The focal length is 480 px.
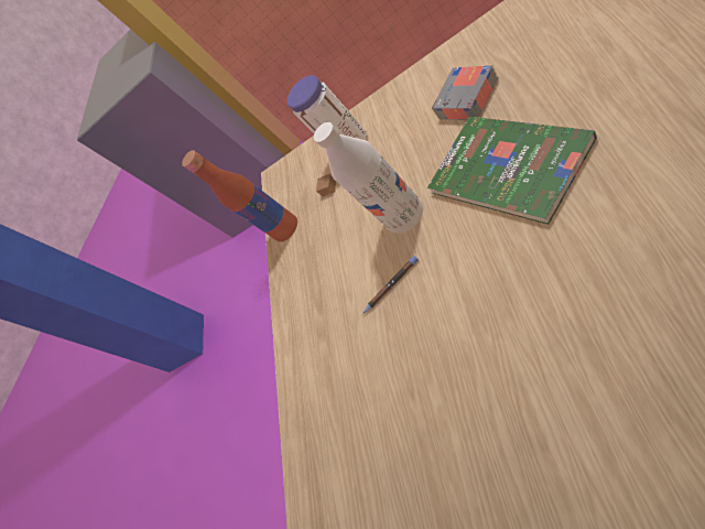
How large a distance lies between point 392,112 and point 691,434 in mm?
666

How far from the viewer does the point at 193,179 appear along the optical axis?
183.3 cm

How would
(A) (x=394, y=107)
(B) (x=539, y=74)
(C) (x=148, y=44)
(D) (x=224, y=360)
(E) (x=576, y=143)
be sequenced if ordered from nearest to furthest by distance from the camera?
(E) (x=576, y=143), (B) (x=539, y=74), (A) (x=394, y=107), (C) (x=148, y=44), (D) (x=224, y=360)

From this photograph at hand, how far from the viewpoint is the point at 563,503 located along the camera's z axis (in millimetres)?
474

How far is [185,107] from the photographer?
1592 millimetres

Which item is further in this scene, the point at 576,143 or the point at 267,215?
the point at 267,215

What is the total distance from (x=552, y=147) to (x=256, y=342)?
1.347m

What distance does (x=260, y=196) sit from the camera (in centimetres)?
83.5

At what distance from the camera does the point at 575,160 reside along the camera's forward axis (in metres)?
0.610

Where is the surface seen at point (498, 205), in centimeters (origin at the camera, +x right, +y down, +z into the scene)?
(19.6, -7.9, 64.7)

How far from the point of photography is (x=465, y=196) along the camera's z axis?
2.249 feet

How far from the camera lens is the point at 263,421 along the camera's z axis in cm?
156.7

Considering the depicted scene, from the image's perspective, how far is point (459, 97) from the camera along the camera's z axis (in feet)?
2.489

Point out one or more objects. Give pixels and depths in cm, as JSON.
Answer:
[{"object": "book", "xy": [512, 166], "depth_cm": 66.1}, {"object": "pen", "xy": [391, 283], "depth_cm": 70.5}, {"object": "bottle", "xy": [243, 198], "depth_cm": 81.1}, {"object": "block", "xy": [326, 185], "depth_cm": 87.4}]

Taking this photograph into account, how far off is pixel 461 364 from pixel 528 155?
0.296 m

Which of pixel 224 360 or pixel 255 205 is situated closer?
pixel 255 205

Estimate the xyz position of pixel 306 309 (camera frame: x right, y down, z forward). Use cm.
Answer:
(-7.5, 7.4, 79.5)

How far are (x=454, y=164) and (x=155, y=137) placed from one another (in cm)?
128.8
